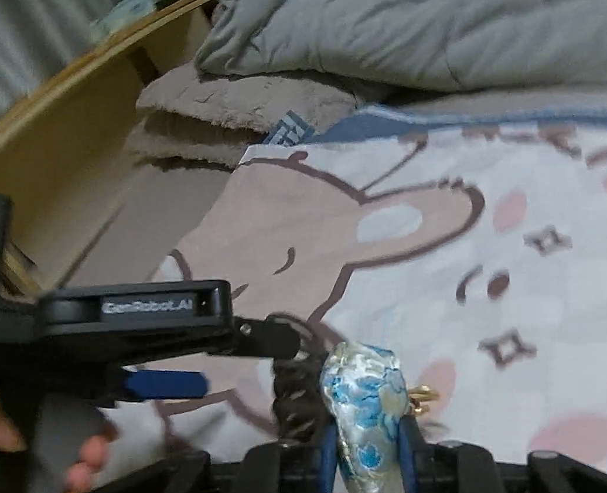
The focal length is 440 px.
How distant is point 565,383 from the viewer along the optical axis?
20.3 centimetres

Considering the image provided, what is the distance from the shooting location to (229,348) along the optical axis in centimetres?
18.9

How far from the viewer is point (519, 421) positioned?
202 mm

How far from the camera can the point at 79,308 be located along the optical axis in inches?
5.83

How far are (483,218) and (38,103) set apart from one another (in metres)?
0.78

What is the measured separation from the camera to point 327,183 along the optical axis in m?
0.50

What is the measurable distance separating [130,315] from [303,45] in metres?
0.56

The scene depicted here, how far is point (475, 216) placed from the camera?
346 millimetres

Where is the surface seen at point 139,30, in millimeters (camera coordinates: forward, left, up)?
(833, 372, 484)

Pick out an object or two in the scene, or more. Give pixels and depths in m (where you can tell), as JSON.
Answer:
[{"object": "wooden headboard shelf", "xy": [40, 102], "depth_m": 0.682}, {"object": "folded fleece blanket", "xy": [245, 92], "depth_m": 0.666}, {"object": "blue-and-silver brocade pouch", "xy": [368, 415], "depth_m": 0.114}, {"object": "hair clip", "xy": [295, 408]}]

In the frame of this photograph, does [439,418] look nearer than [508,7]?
Yes

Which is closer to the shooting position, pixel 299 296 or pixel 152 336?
pixel 152 336

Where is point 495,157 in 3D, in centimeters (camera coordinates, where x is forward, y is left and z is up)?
(38.3, -17.8, 9.0)

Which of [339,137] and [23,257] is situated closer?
[339,137]

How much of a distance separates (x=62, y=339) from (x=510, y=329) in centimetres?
24.6

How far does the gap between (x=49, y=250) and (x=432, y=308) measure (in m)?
0.84

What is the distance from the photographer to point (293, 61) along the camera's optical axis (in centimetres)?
63.1

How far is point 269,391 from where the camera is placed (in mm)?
314
